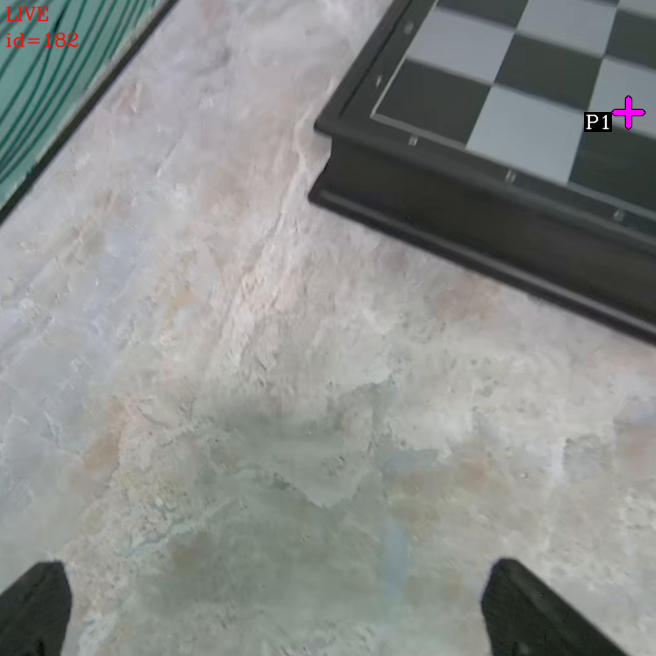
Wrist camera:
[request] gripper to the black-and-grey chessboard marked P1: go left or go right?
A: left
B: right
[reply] B
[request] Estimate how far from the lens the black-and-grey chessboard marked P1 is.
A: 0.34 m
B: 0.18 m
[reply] B
